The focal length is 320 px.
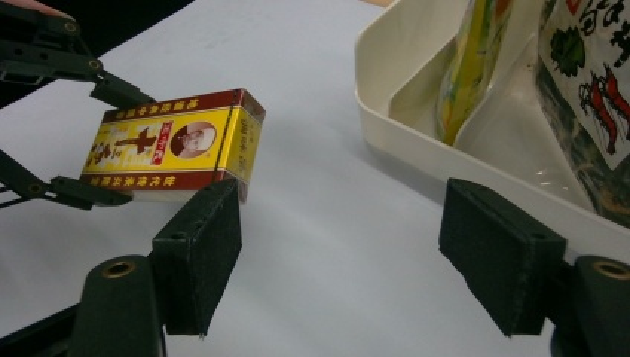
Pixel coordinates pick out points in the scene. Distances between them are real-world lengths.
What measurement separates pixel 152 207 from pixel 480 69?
0.867ft

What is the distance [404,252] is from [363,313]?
0.05 metres

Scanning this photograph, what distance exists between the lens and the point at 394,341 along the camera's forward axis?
19.3 cm

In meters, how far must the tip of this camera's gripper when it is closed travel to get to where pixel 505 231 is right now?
0.05

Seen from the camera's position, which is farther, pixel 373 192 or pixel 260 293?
pixel 373 192

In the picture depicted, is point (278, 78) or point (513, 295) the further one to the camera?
point (278, 78)

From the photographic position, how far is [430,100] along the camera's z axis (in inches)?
11.16

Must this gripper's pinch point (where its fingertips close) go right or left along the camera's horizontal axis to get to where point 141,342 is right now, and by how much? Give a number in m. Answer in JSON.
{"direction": "left", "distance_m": 0.034}

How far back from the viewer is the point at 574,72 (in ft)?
0.60

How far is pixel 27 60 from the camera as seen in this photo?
0.553 feet

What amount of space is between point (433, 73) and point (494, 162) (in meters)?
0.09

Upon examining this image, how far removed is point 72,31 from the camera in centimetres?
18.5

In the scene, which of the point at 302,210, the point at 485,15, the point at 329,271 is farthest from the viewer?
the point at 302,210

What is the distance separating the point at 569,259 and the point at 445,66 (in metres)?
0.17

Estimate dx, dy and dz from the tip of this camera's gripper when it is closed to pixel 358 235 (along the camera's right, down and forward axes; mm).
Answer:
(24, 33, 123)

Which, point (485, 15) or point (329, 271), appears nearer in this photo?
point (485, 15)

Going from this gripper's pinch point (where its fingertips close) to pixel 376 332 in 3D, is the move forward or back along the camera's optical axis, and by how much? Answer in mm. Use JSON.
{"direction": "forward", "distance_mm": 85}

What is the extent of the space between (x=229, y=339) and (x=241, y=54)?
316 mm

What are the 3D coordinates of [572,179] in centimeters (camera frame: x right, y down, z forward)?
(19.3, 0.0, 23.7)

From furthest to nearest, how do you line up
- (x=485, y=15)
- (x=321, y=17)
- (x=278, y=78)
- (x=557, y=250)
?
(x=321, y=17)
(x=278, y=78)
(x=485, y=15)
(x=557, y=250)

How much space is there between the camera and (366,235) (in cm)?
23.5

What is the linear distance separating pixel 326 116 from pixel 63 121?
0.29m

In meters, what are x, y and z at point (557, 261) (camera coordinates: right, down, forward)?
(0.051, 0.017, 0.066)

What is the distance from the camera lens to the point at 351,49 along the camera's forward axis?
1.211 ft

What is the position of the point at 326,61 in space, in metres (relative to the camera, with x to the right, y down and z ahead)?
(0.014, -0.132, 0.361)

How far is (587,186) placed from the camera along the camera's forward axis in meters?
0.20

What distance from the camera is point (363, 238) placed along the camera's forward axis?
234mm
